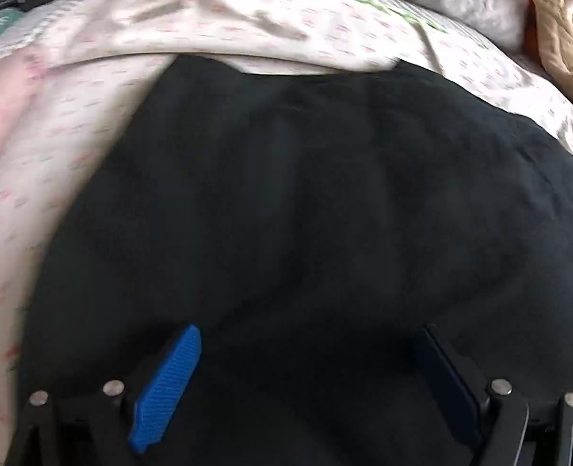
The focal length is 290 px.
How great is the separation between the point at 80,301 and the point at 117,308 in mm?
21

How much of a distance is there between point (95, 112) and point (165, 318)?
8.06 inches

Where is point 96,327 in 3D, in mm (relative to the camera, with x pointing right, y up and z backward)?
(-84, -39, -105)

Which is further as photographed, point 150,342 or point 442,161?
point 442,161

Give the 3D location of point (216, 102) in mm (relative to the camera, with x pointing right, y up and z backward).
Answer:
(-46, 85, -176)

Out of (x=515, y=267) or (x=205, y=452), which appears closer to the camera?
(x=205, y=452)

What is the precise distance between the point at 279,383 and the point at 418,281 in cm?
7.5

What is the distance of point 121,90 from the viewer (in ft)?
0.693

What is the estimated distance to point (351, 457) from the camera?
8.7 centimetres

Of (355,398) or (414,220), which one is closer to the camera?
(355,398)

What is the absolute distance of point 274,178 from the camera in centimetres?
14.7

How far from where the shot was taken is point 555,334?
108mm

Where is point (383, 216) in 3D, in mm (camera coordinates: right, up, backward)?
(47, 9, -139)

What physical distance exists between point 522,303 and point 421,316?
0.224ft

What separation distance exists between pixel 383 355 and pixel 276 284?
5.3 cm

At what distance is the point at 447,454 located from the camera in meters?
0.082

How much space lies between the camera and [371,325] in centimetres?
11.3

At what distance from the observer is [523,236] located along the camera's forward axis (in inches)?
5.66

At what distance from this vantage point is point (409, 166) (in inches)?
6.18

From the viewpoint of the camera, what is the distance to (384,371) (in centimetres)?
10.4

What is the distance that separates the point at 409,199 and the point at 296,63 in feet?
0.660
